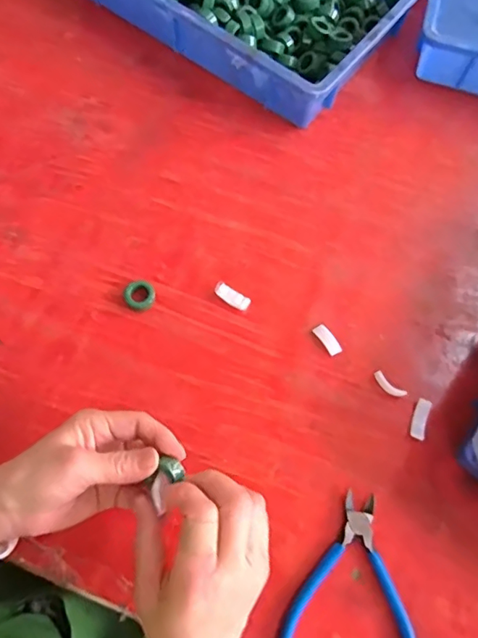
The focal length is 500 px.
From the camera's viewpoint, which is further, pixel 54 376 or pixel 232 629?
pixel 54 376

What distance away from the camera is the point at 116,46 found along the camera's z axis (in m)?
0.67

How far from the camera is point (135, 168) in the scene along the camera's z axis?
587 millimetres

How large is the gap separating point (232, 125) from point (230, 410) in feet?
1.19

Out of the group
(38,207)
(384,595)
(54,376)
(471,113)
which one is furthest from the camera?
(471,113)

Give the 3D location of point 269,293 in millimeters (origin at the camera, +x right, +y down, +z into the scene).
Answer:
(33, -28, 541)

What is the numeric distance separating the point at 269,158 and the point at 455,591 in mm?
491

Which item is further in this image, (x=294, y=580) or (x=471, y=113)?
(x=471, y=113)

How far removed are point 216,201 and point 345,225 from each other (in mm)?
152

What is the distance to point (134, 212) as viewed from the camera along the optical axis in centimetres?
56.4

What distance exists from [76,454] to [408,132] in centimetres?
56.1

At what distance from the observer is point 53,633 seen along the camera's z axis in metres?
0.46

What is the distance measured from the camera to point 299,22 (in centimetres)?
62.3

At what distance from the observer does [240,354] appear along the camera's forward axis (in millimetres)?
515

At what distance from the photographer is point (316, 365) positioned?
51.2 centimetres

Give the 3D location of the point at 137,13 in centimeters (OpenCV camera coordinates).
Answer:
(-13.2, -40.1, 63.4)

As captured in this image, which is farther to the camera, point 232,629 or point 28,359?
point 28,359

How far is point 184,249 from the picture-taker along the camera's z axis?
55.4cm

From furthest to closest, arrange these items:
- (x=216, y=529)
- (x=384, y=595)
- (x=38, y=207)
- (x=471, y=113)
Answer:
(x=471, y=113)
(x=38, y=207)
(x=384, y=595)
(x=216, y=529)

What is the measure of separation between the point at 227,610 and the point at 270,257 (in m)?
0.35

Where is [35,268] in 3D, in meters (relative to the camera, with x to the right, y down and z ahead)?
(-0.217, -0.055, 0.533)

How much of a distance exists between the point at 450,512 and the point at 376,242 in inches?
11.19

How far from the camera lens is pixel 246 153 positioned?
24.17 inches
